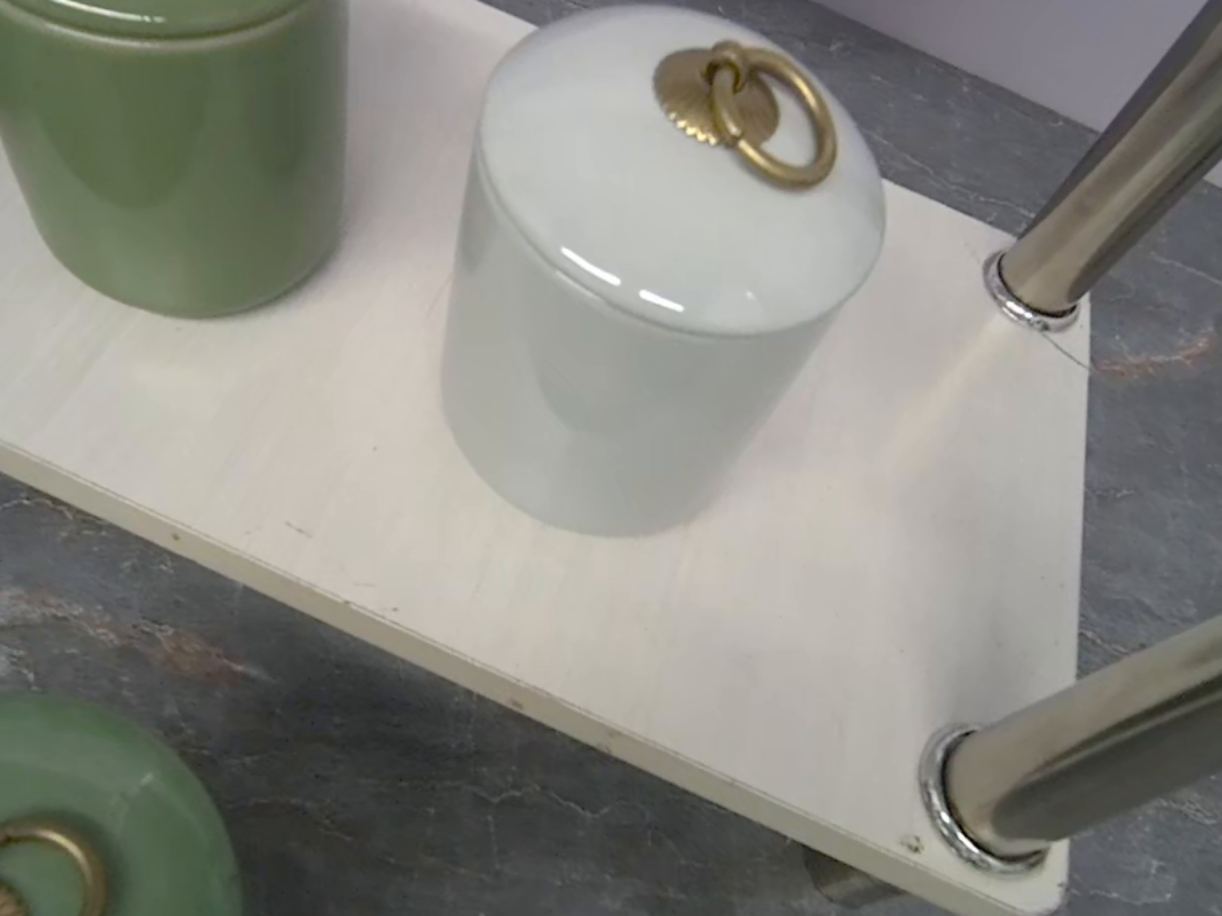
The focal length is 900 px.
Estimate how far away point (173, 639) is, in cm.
24.9
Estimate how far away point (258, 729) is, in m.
0.24
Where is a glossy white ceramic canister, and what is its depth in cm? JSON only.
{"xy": [675, 227], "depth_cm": 14.3}
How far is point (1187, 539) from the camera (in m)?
0.33
